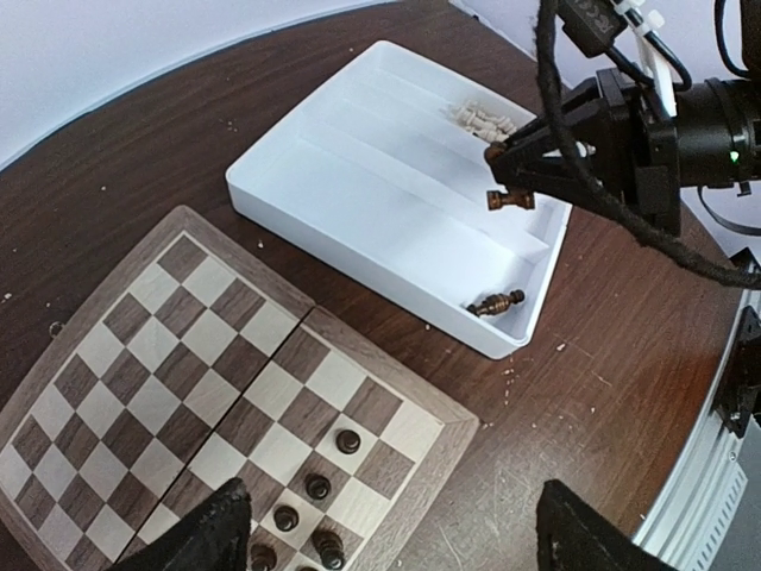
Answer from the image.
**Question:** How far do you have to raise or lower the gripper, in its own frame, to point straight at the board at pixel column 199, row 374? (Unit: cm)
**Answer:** Down by 6.0cm

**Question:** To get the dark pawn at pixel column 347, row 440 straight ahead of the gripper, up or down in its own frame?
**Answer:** Down

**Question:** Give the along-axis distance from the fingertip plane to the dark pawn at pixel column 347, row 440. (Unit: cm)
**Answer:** 12.0cm

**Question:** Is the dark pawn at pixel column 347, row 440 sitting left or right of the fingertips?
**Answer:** Left

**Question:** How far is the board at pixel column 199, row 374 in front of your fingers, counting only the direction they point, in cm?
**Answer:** 13.6cm

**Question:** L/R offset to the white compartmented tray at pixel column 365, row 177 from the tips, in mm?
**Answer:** Left by 28mm

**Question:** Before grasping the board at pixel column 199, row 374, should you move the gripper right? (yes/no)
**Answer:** No

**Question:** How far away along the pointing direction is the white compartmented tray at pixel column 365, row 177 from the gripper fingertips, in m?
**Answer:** 0.310m

